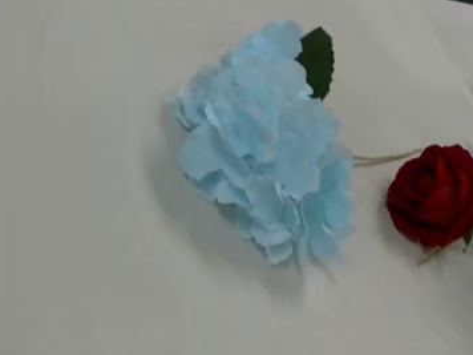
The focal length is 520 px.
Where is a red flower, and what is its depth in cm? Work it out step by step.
Position in the image: (432, 198)
Edge pixels: (405, 162), (472, 229)
Apparent size = √((472 - 405)² + (229 - 162)²) = 95 px
True size ≈ 7.9 cm
Distance = focal length · true size / apparent size = 520 · 7.9 / 95 = 43.2 cm
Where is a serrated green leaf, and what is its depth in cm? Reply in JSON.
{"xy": [316, 56], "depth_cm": 36.9}
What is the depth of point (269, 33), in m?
0.357
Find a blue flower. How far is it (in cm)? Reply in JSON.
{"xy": [255, 133], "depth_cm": 31.7}
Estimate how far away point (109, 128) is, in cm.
33.6
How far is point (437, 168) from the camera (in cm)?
42.6
